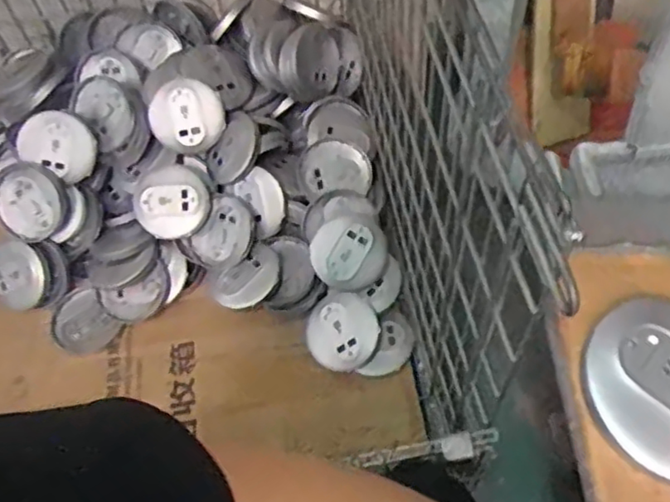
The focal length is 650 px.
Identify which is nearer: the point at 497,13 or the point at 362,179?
the point at 497,13

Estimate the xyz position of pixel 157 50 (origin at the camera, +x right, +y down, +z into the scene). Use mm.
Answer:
(-308, -349, 1142)

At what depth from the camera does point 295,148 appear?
1184 mm

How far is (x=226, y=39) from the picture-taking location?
3.879 ft

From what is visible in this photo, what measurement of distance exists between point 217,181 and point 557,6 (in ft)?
2.36

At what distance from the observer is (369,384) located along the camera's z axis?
3.527 ft

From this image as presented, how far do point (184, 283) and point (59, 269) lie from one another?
0.20 m

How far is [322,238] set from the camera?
1.08 m

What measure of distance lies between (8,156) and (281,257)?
1.534ft

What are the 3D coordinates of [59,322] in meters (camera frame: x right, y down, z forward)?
(-0.458, 0.119, 1.095)

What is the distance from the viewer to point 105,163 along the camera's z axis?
1.10 metres

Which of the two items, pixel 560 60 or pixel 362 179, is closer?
pixel 362 179

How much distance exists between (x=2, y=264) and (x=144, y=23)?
46.0cm

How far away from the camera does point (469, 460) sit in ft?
2.30

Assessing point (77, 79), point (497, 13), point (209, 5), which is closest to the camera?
point (497, 13)

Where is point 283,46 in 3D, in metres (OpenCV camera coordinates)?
(-0.089, -0.351, 1.121)

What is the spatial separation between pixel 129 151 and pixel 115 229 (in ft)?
0.45

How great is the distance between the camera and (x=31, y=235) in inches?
42.89

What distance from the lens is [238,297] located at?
1098mm

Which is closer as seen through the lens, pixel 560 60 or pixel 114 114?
pixel 114 114

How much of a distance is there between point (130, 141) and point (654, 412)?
2.968ft

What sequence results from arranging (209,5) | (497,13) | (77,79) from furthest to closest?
(209,5)
(77,79)
(497,13)

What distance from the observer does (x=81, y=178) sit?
108.6 centimetres
